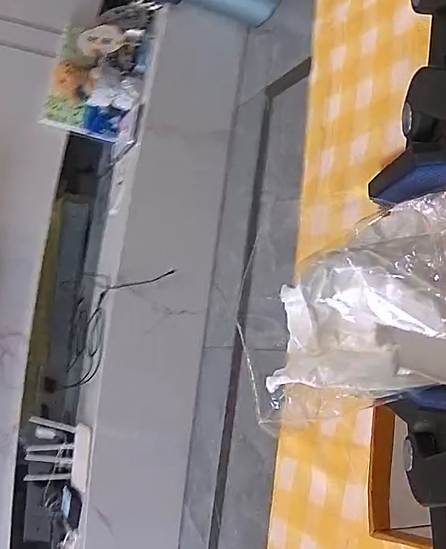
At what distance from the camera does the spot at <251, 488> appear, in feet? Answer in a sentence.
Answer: The camera is separated from the spot at <251, 488> by 4.5 feet.
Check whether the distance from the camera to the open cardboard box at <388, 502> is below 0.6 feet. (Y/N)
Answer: N
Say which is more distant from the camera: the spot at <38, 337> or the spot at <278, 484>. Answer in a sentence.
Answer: Of the spot at <38, 337> and the spot at <278, 484>, the more remote from the camera is the spot at <38, 337>.
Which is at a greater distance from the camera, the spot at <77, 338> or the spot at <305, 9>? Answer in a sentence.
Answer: Of the spot at <77, 338> and the spot at <305, 9>, the one farther from the camera is the spot at <77, 338>.
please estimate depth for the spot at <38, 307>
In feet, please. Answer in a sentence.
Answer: The spot at <38, 307> lies at roughly 5.9 feet from the camera.
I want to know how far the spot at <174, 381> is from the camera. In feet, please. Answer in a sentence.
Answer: The spot at <174, 381> lies at roughly 5.5 feet from the camera.
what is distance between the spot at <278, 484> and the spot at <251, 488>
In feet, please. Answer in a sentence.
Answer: distance from the spot at <278, 484> to the spot at <251, 488> is roughly 2.9 feet
